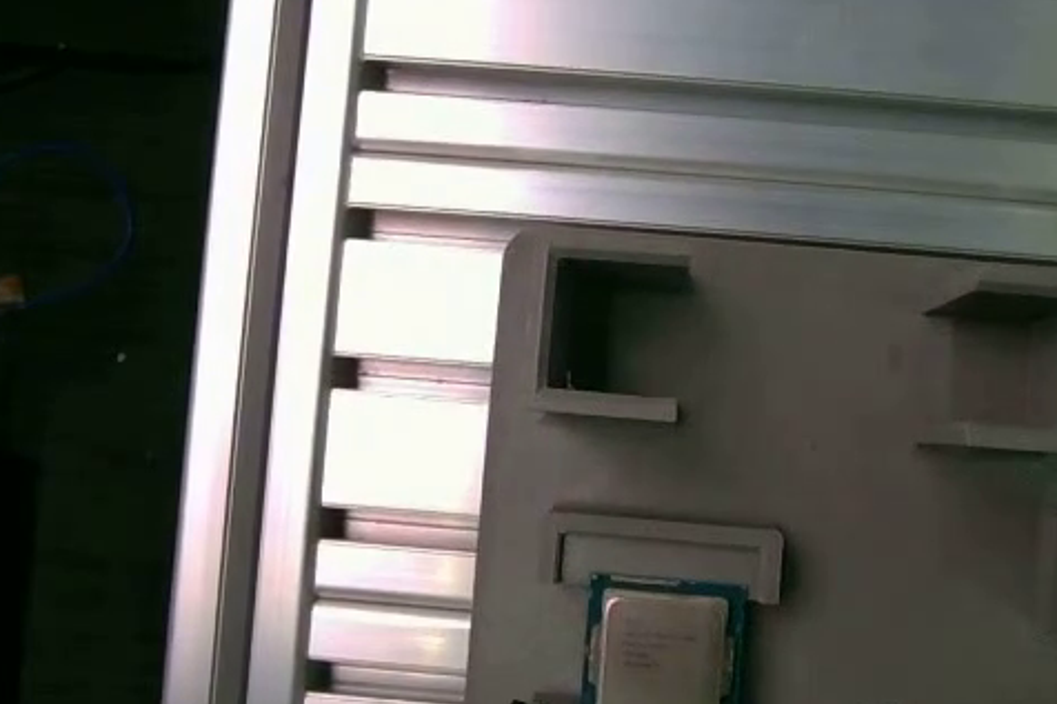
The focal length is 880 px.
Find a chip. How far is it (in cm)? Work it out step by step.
Location: (662, 636)
Opposite edges: (587, 650), (738, 661)
Span in pixels = sqrt((738 - 587)**2 + (661 - 650)**2) = 151 px
Real span ~ 3.6 cm
Distance from the camera = focal length * real span / span in pixels = 880 * 3.6 / 151 = 21.0 cm
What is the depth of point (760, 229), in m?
0.232
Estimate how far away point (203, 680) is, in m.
0.229
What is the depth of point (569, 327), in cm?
20.3
